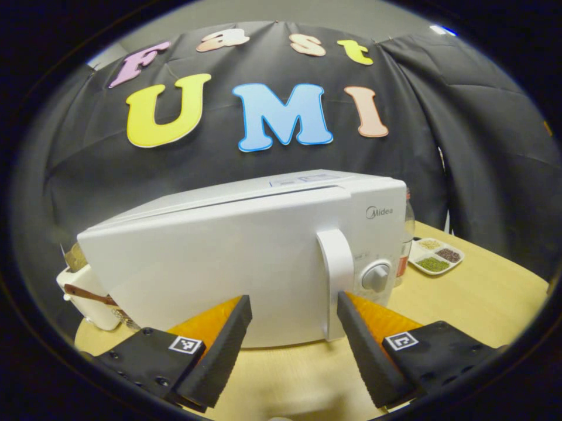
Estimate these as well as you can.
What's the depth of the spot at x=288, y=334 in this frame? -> It's about 19.6 centimeters away.
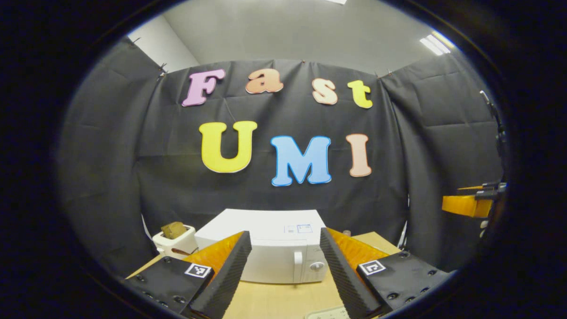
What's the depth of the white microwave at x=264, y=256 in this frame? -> It's about 35.6 centimeters away.
